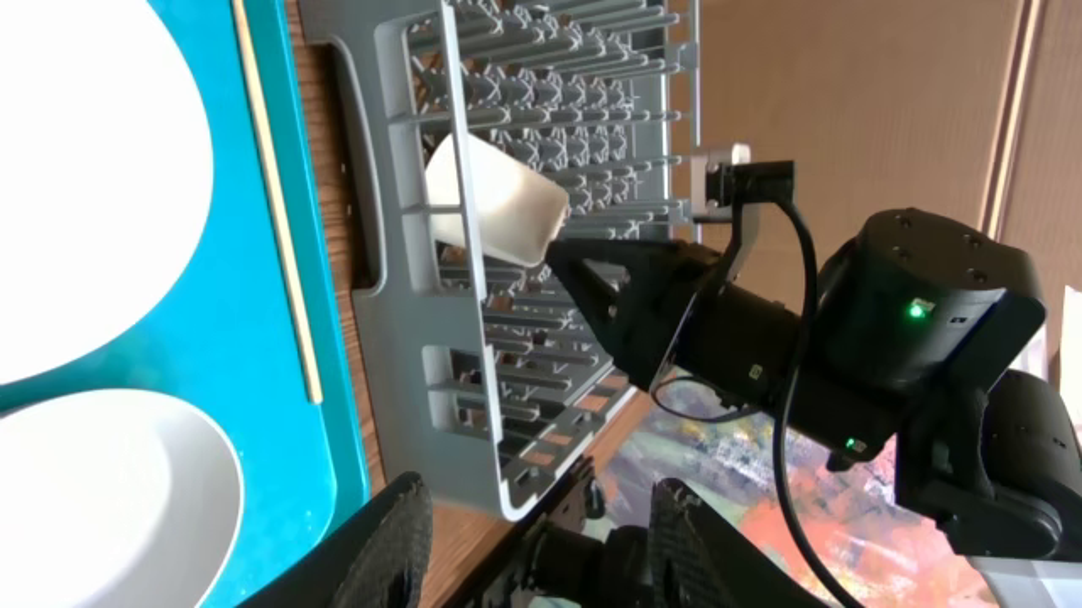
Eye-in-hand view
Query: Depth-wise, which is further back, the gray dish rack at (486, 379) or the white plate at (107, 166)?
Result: The gray dish rack is more distant.
